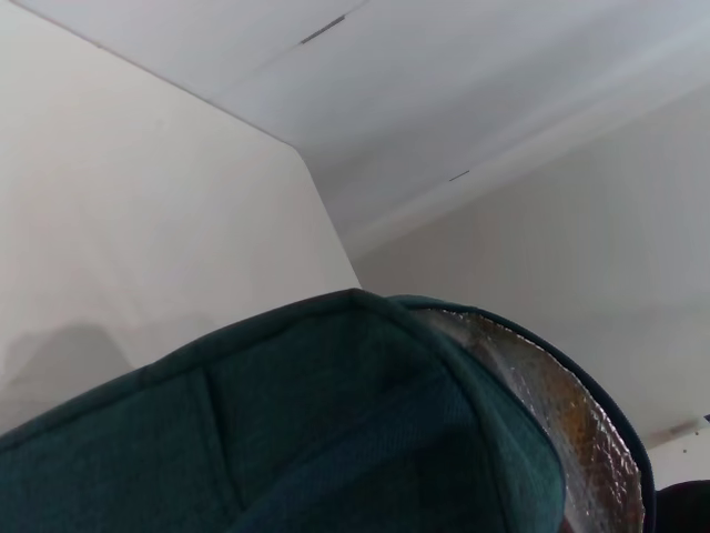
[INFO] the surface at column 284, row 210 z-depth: 67.1 centimetres.
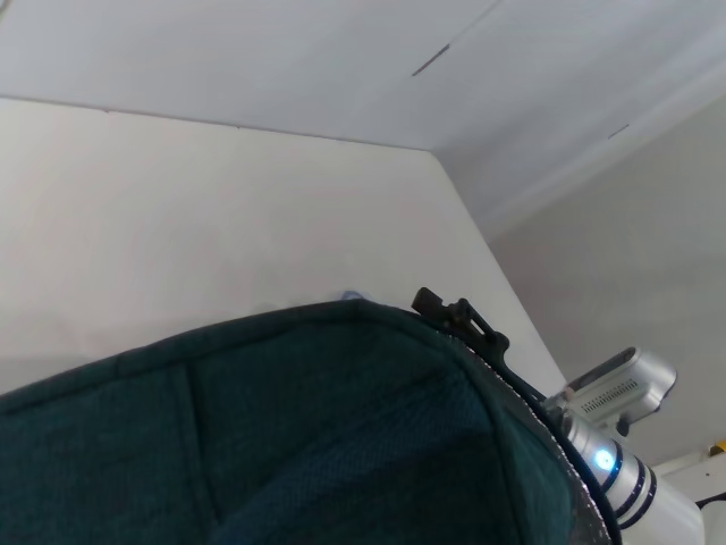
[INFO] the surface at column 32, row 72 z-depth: 39.7 centimetres.
